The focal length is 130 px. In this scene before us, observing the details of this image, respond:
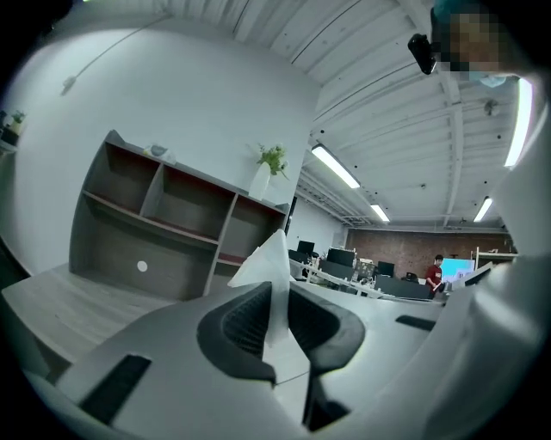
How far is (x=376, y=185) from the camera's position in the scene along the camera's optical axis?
234.1 cm

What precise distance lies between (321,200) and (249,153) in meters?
3.58

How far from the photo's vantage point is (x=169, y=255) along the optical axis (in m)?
0.45

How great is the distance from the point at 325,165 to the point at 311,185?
836mm

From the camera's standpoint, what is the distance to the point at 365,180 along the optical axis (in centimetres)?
236.7

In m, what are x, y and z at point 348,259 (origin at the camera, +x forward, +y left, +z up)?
(2.165, -1.347, -0.733)

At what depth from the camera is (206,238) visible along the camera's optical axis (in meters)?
0.44

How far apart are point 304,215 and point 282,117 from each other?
339.8 cm

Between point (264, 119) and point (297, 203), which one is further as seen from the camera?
point (297, 203)

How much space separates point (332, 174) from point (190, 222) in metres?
2.73

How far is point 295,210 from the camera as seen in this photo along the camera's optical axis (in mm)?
3840

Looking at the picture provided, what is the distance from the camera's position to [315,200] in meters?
3.82

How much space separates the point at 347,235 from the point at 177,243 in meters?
5.64

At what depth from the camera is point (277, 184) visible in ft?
2.40

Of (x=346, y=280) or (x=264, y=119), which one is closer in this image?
(x=264, y=119)

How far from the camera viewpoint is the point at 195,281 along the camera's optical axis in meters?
0.51

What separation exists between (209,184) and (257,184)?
0.20 m

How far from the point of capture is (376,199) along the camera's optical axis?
9.394 feet

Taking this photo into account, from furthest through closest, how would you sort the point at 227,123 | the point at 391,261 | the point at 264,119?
the point at 391,261 → the point at 264,119 → the point at 227,123

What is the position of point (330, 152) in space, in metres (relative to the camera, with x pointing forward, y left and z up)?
(1.608, -0.762, 0.948)

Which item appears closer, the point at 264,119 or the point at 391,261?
the point at 264,119

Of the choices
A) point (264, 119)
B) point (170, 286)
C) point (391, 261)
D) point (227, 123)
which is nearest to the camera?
point (170, 286)

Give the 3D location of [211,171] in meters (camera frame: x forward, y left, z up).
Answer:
(0.541, 0.294, 0.226)
